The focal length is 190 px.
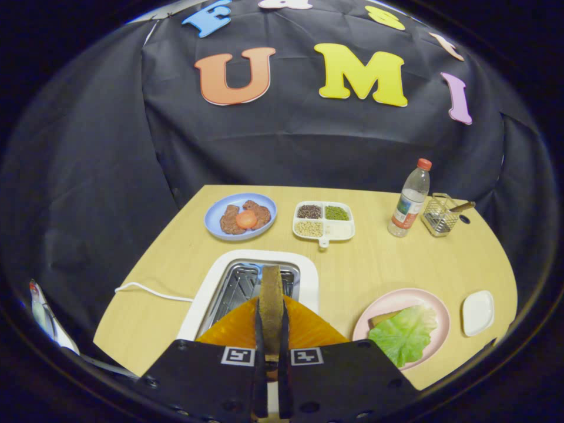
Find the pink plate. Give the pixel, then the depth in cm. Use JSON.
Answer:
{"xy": [426, 299], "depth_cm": 24.4}

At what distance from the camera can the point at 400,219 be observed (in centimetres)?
41.0

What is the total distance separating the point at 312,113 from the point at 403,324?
75.7 centimetres

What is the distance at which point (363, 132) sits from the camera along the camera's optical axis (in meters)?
0.630

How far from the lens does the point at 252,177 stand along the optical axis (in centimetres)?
75.8

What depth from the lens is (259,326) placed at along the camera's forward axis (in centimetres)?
8.9

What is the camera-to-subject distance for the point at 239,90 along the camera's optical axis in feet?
1.824

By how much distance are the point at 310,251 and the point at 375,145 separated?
1.853ft

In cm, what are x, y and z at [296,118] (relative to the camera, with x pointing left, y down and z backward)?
(-5.4, -39.7, -62.3)

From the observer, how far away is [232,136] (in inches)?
26.01

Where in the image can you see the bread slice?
(271,294)

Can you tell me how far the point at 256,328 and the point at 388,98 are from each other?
2.807ft

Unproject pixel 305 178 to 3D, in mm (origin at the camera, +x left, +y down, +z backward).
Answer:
(-94, -155, -757)

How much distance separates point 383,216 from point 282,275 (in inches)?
18.33

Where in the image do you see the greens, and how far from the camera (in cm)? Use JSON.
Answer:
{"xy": [404, 335], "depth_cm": 18.9}

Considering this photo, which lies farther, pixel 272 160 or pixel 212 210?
pixel 272 160

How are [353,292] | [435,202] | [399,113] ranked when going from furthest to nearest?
1. [399,113]
2. [435,202]
3. [353,292]

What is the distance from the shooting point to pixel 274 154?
706mm

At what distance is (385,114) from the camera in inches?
22.40

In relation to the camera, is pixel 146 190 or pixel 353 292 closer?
pixel 353 292
